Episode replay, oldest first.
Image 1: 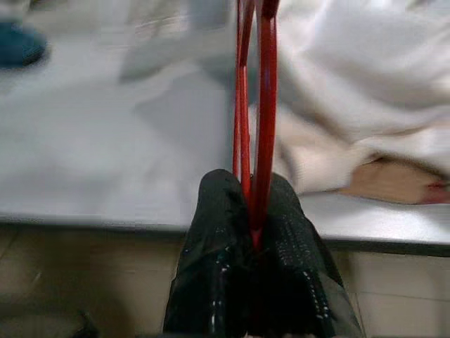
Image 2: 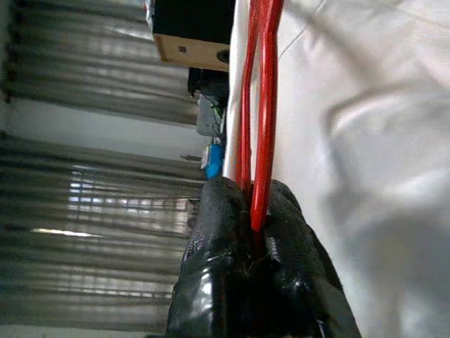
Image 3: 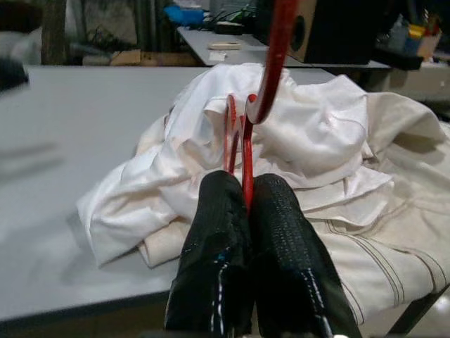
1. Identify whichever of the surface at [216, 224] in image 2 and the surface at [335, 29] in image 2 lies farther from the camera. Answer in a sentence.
The surface at [335, 29] in image 2, it's more distant.
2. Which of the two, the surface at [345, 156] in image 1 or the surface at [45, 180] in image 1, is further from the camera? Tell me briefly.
Farther: the surface at [45, 180] in image 1
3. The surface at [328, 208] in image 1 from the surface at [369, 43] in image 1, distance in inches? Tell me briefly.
3.7 in or so.
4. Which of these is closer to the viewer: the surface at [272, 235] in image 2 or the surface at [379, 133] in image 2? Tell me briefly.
Closer: the surface at [272, 235] in image 2
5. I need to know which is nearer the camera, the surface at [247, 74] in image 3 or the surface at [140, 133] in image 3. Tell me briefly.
Going with the surface at [247, 74] in image 3.
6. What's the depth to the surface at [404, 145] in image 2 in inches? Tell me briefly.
Roughly 5.4 in.
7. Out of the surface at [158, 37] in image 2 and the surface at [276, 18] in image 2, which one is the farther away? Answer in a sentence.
The farther one is the surface at [158, 37] in image 2.
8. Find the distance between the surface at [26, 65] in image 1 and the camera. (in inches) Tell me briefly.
About 11.3 in from the camera.
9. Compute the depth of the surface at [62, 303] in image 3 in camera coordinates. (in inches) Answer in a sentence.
That's 8.3 in.
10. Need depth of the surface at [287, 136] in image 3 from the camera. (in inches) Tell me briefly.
Close to 11.2 in.
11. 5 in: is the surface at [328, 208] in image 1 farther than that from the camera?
Yes
